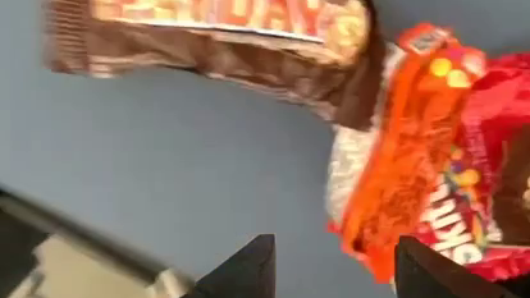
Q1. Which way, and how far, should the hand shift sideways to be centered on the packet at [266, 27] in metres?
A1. From here, 0.02 m left.

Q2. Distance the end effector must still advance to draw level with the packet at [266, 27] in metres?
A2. Approximately 0.02 m.

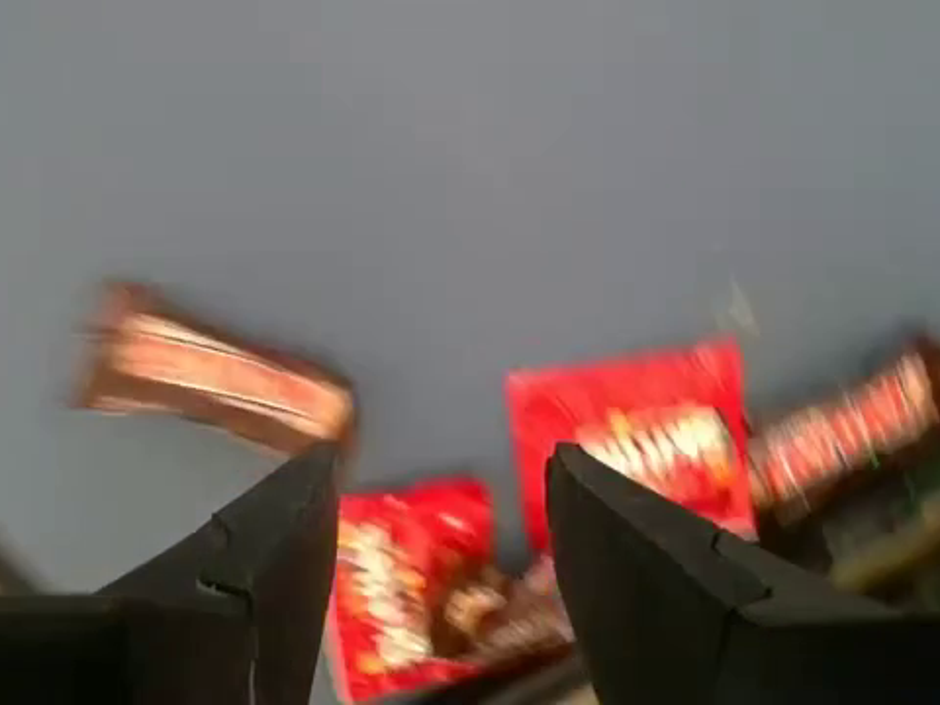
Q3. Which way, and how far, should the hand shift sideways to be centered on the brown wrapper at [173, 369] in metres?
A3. From here, 0.08 m left.

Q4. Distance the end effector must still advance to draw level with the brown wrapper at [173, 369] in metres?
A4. Approximately 0.10 m.

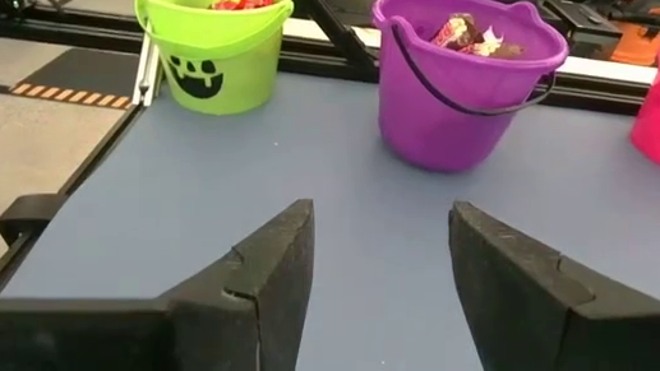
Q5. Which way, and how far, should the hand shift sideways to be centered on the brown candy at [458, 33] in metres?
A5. From here, 0.09 m right.

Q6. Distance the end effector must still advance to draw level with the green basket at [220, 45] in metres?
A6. Approximately 0.28 m.

